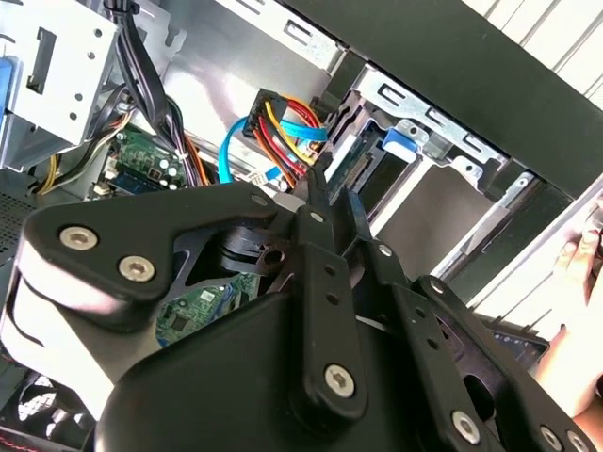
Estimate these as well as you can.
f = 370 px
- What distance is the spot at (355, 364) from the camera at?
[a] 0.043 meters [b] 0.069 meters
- b
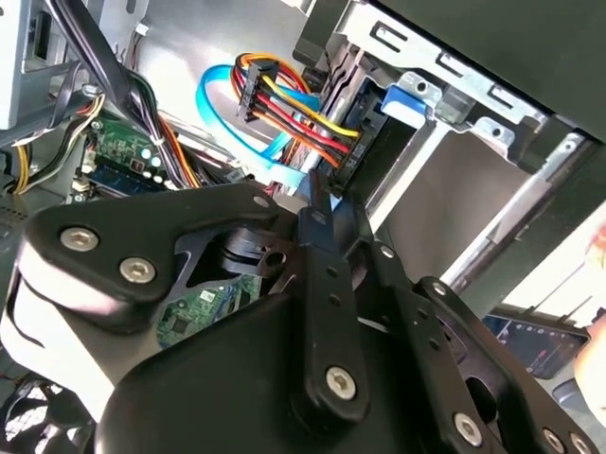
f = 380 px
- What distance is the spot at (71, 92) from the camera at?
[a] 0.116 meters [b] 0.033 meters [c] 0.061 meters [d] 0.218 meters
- d
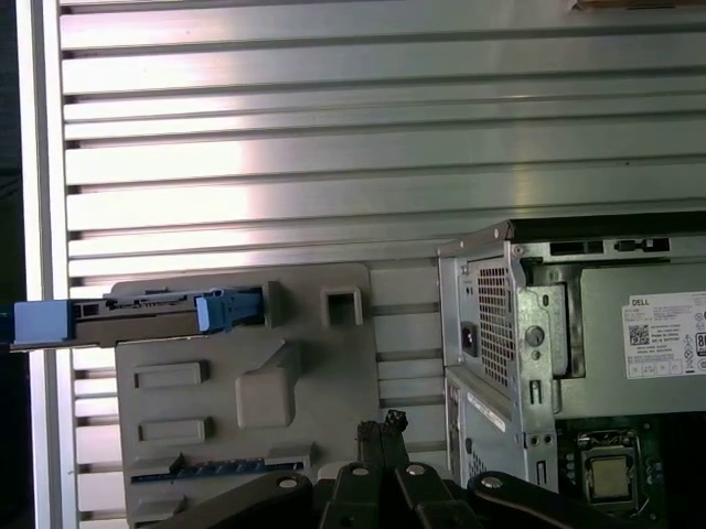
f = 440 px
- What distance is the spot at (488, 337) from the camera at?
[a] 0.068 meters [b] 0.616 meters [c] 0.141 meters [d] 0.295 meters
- d
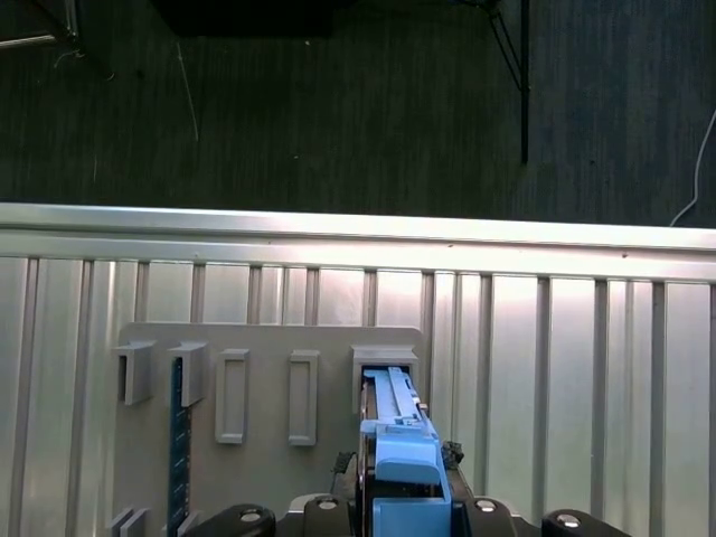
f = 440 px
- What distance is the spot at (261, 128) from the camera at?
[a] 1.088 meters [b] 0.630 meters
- a
